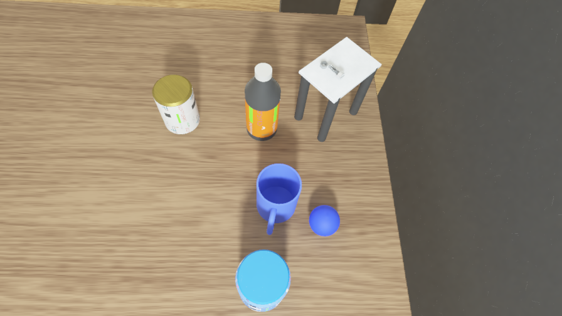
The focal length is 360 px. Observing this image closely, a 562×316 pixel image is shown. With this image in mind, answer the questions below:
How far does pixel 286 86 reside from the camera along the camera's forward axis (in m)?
0.83

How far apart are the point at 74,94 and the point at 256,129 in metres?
0.41

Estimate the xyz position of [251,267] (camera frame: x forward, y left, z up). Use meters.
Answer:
(0.520, 0.043, -0.159)

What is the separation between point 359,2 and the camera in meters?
1.95

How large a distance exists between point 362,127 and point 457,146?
0.20 metres

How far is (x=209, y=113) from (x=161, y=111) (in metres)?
0.12

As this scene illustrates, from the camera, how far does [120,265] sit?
2.068ft

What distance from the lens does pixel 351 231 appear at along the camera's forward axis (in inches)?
26.91

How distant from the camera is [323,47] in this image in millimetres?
887

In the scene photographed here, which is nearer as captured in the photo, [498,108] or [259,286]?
[259,286]

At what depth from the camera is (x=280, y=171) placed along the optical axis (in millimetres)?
645

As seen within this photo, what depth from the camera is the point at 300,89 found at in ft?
2.27

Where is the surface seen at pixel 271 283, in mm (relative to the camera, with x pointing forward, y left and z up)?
(512, 14, -179)

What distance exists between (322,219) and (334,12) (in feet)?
5.21

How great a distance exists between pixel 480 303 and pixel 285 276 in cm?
40.7

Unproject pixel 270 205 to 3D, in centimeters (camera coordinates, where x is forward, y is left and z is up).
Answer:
(59.8, 1.7, -8.0)

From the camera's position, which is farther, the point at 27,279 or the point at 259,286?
the point at 27,279

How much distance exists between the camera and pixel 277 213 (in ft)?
2.06

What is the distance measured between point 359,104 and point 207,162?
0.34 m

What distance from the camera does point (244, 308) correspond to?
61.2cm
